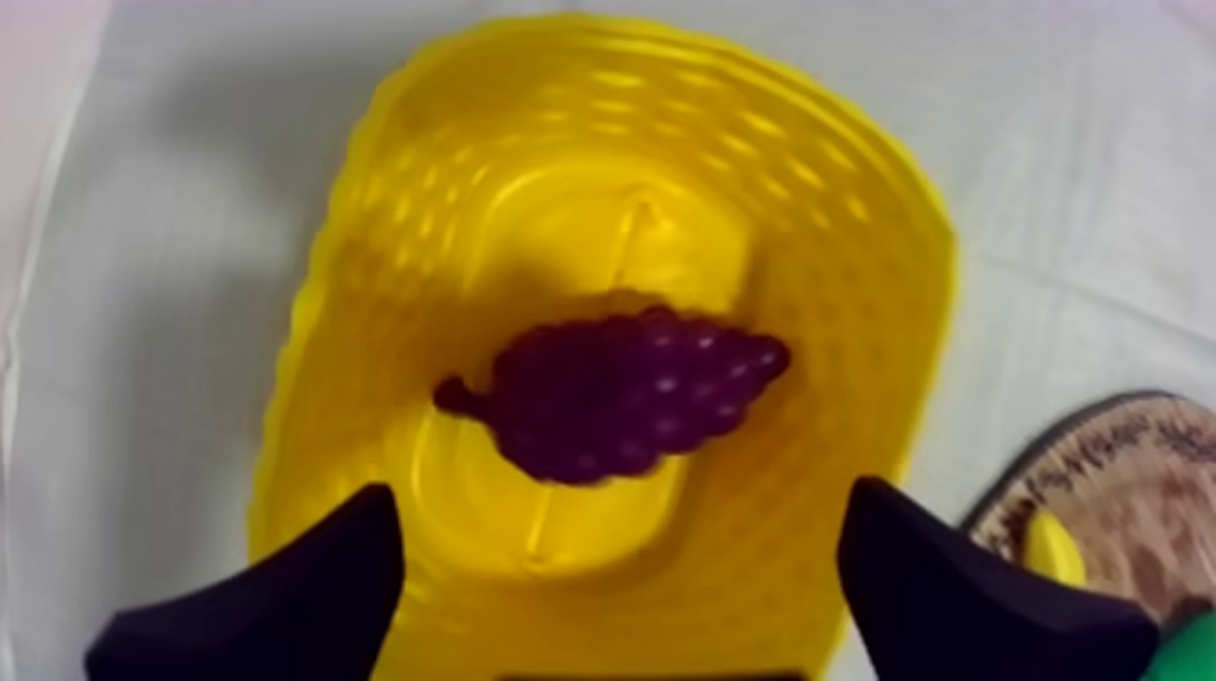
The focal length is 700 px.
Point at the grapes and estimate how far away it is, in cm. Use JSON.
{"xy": [616, 393], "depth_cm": 25.7}
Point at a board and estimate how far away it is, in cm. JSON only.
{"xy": [1122, 473], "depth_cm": 31.8}
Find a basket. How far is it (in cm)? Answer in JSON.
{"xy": [885, 236], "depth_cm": 22.8}
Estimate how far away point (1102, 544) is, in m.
0.32
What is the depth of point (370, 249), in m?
0.22
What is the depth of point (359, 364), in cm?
24.1
